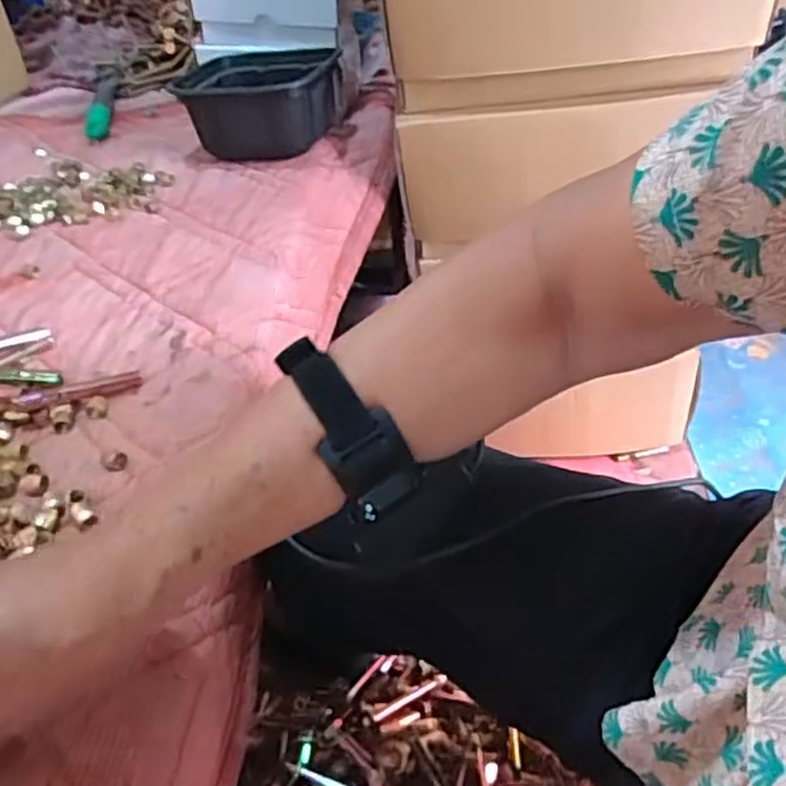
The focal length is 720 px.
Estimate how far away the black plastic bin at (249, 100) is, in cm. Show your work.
Endpoints: (175, 92), (344, 83)
True span ≈ 19.6 cm
Span in the image = √((344 − 175)² + (92 − 83)²) = 169 px
Distance from the camera = focal length × true span / span in the image = 720 × 19.6 / 169 = 83.5 cm
